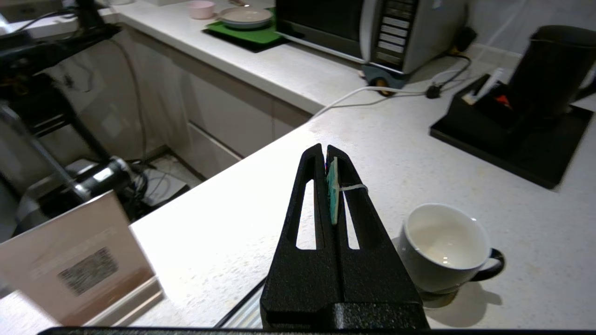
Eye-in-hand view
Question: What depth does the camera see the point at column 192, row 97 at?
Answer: 125.7cm.

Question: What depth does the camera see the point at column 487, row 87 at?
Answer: 65.7cm.

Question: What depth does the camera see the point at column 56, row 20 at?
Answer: 112.6cm.

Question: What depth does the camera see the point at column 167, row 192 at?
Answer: 133.6cm.

